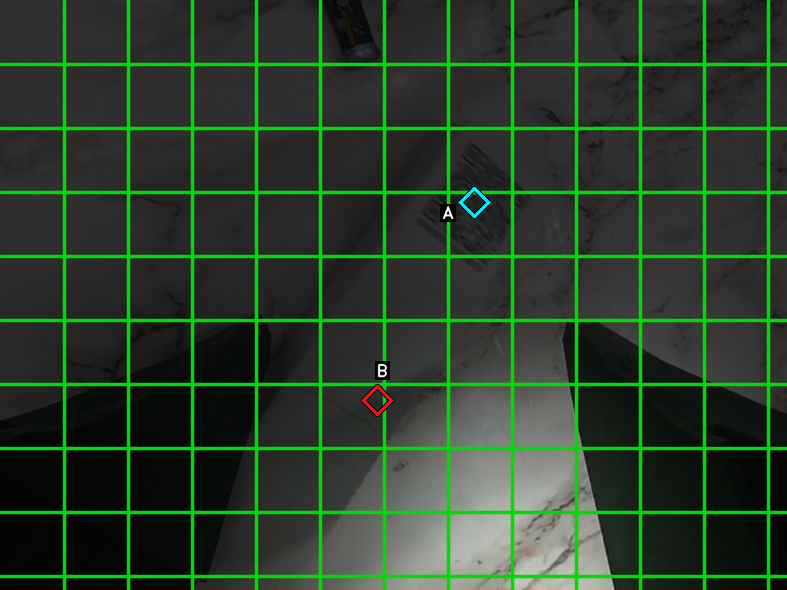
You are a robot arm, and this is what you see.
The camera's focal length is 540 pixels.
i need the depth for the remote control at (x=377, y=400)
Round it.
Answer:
15 centimetres
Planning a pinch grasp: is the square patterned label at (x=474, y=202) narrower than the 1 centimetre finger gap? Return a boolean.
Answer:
False
